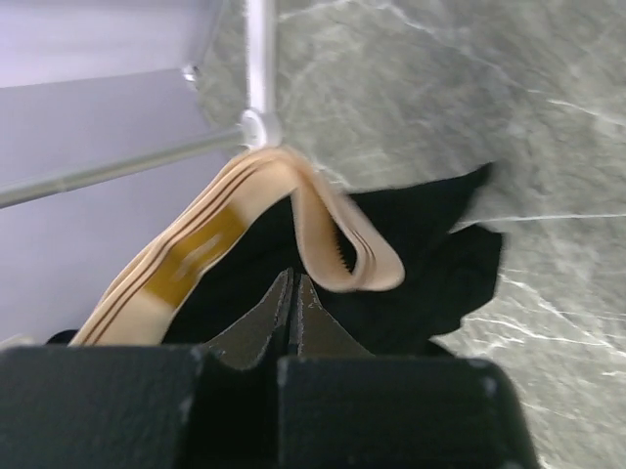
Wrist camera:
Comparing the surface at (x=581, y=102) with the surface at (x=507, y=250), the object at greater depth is the surface at (x=507, y=250).
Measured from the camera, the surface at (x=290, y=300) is 11.3 cm away.
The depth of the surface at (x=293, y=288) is 12.5 cm.
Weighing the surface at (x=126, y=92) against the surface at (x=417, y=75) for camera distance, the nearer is the surface at (x=417, y=75).
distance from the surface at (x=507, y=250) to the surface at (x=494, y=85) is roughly 13.3 cm
